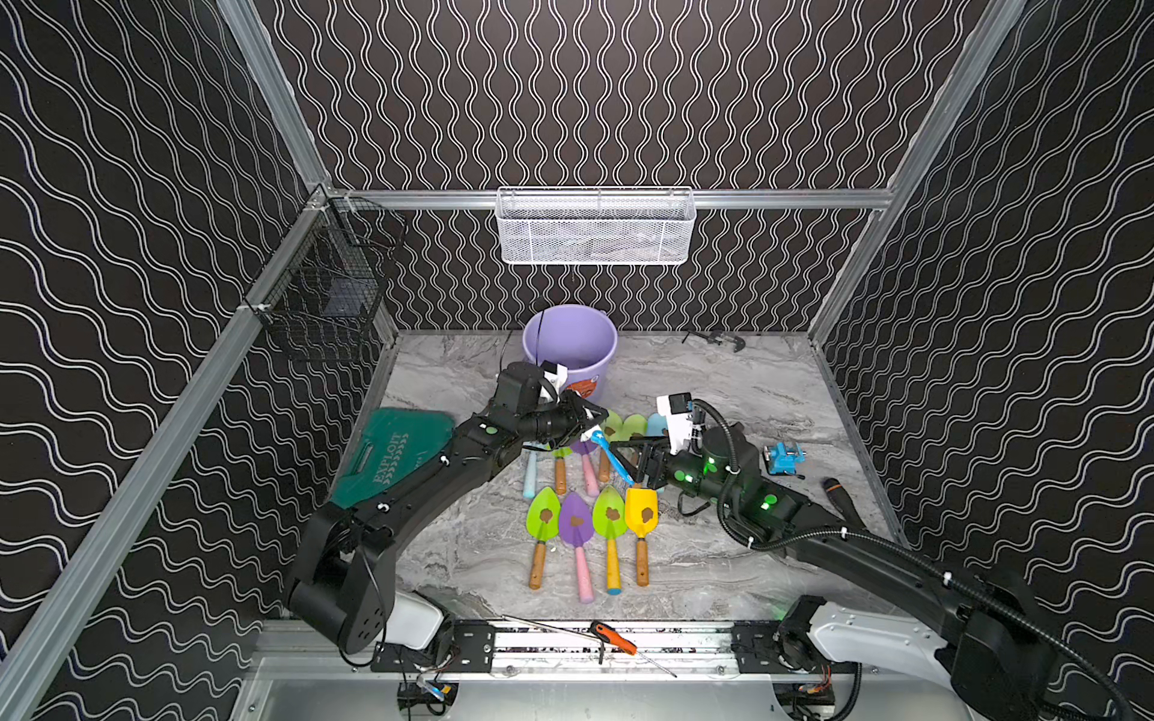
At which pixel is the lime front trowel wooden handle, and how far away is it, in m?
(544, 514), 0.905 m
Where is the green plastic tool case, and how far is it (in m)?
(392, 434), 0.969 m
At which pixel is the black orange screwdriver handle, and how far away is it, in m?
(835, 495), 0.909 m
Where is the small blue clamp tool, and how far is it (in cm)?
(784, 456), 92.8 cm
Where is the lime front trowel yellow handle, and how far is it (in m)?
(609, 512), 0.907 m
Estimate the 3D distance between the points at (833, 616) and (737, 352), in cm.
68.5
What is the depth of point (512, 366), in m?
0.670
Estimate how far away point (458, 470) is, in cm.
55.0
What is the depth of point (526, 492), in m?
0.916
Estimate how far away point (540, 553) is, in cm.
84.7
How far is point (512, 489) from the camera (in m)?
0.945
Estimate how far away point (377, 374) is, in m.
1.209
